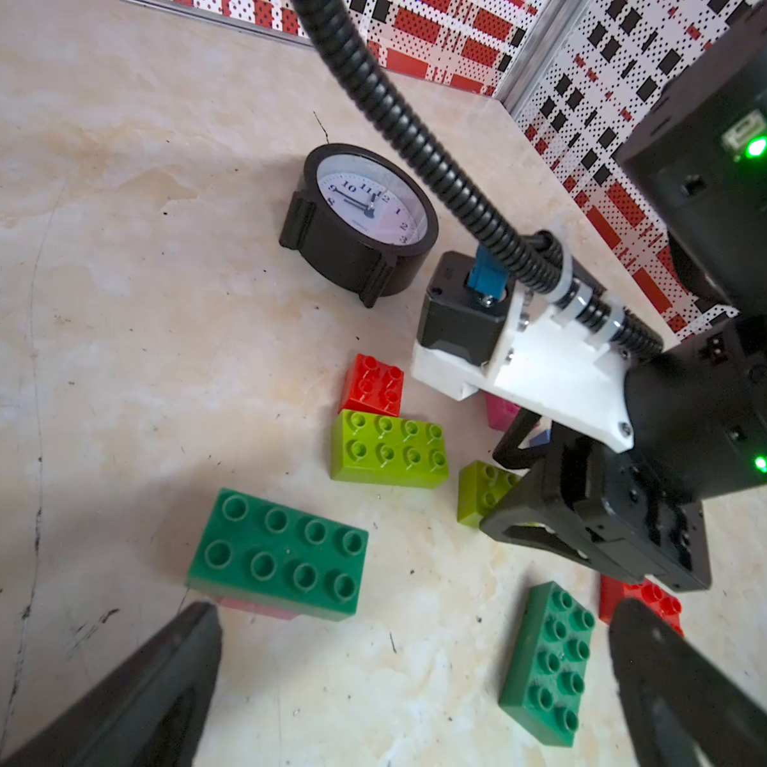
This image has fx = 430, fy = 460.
**how long is the dark green block at (279,555)
No need to be exact.**
My estimate is 0.06 m.

**What is the distance between the camera and the dark green block at (279,555)? No need to be exact.**
0.17 m or so.

